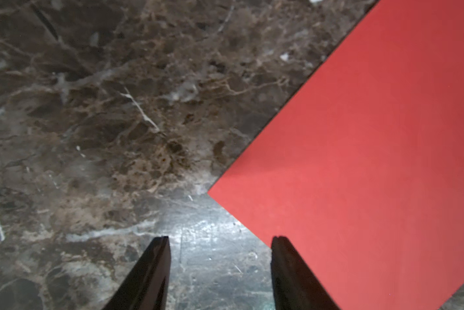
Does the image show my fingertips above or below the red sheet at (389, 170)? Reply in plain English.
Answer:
In the image, the fingertips are below the red sheet at (389, 170).
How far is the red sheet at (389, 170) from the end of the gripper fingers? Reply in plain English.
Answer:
The Euclidean distance from the gripper fingertips to the red sheet is 11.3 cm.
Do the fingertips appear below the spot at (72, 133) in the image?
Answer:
Yes.
